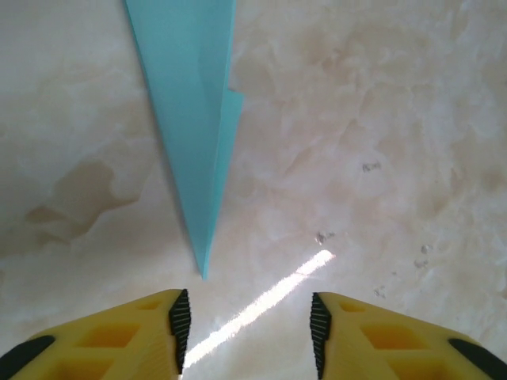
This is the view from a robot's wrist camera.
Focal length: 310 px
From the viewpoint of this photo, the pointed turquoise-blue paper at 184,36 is 6.1 inches away.
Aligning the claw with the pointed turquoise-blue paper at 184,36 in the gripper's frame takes 1.3 inches to the left and 2.9 inches up.
